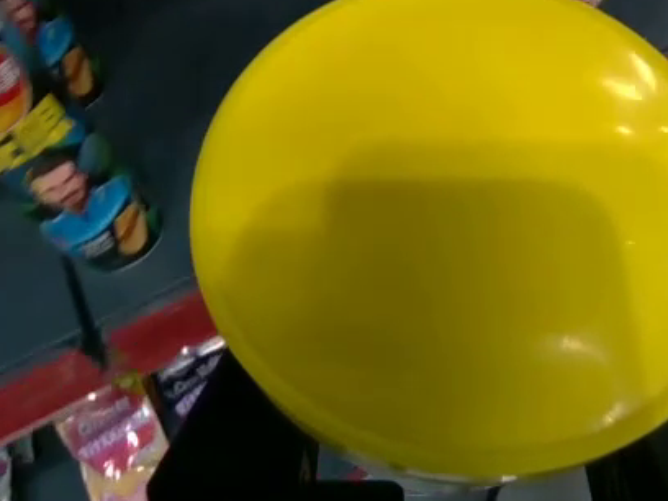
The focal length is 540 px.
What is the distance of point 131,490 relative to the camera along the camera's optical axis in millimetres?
697

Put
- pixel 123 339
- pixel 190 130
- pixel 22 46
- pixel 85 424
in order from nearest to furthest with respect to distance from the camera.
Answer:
pixel 22 46 → pixel 123 339 → pixel 190 130 → pixel 85 424

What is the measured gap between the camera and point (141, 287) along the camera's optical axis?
1.232ft

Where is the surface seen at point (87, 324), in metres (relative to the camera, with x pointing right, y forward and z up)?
(-0.159, 0.372, -0.049)

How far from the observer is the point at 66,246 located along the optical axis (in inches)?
13.94

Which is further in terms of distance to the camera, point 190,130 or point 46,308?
point 190,130

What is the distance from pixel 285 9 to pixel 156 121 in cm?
16.3

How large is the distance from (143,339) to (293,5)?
0.329 metres

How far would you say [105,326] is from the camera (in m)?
0.366

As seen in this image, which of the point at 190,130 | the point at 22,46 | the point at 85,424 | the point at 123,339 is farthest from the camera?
the point at 85,424

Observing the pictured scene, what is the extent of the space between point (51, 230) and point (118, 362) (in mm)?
98

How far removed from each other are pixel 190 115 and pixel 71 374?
215mm

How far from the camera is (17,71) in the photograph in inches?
10.29

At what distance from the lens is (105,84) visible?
1.595 ft

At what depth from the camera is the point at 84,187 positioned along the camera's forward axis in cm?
32.4

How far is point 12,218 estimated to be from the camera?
42.4cm

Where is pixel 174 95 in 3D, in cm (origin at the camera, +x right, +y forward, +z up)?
(-13.1, 46.9, 12.9)

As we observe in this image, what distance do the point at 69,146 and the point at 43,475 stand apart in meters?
0.597

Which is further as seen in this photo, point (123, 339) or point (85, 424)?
point (85, 424)

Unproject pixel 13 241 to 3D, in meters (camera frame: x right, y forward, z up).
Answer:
(-0.226, 0.413, 0.006)

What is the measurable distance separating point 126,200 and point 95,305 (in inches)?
2.98

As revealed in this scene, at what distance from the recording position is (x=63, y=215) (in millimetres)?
328
